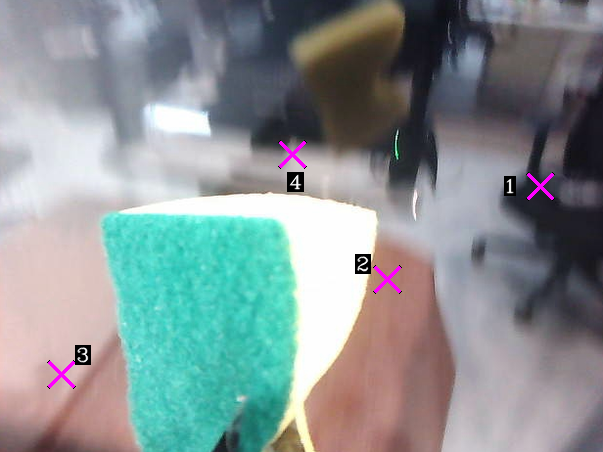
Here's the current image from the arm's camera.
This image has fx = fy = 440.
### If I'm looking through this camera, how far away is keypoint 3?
About 585mm from the camera.

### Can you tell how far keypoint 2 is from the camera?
I'd say 770mm.

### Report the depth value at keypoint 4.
Approximately 1039mm.

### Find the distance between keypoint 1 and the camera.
Around 1627mm.

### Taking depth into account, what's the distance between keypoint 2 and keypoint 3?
~506mm

